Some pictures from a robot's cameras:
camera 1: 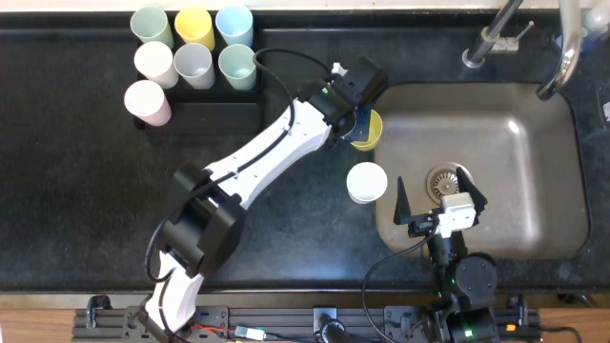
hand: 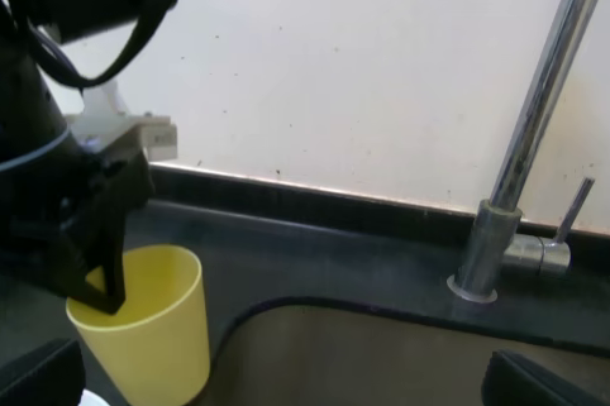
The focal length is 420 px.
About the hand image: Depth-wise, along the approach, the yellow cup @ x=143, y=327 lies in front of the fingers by 81 millimeters.
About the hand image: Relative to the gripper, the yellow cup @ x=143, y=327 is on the left.
